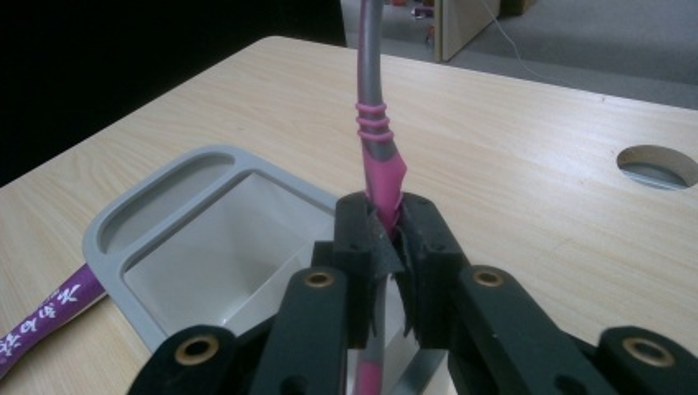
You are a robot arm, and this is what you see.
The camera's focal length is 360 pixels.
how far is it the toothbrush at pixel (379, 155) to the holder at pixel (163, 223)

roughly 102 mm

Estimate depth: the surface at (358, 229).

roughly 83 mm

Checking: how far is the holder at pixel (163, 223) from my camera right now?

roughly 147 mm

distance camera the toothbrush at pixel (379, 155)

roughly 93 mm

